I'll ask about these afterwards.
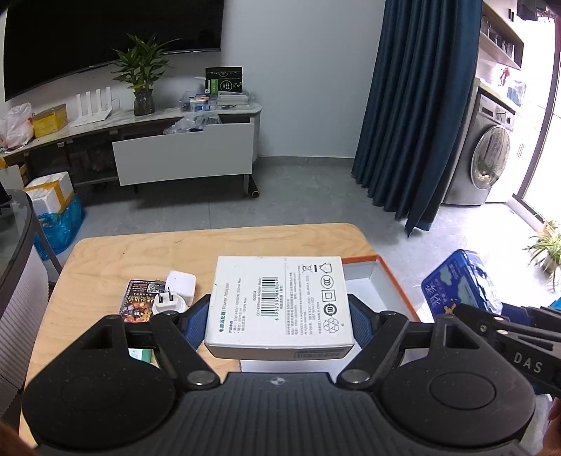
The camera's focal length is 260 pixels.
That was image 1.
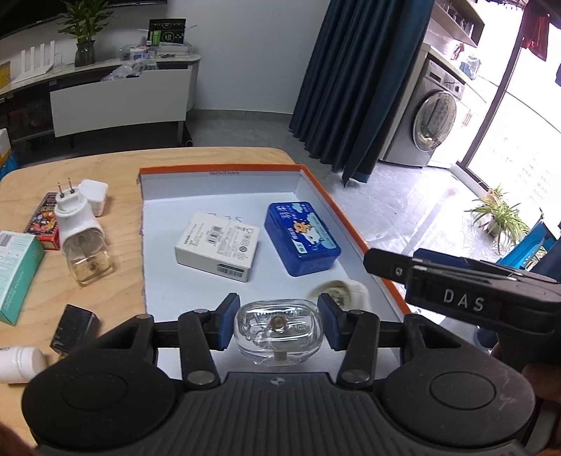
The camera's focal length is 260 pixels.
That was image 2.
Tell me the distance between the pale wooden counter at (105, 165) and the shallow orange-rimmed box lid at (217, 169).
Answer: 21.0 centimetres
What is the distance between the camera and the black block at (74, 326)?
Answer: 15.9 centimetres
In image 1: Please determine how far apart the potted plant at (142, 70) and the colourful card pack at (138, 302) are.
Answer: 110.9 centimetres
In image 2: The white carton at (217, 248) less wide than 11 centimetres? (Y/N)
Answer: Y
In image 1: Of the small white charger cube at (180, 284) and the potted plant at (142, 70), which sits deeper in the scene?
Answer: The potted plant
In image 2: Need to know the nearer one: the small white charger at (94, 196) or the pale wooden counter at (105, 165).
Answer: The small white charger
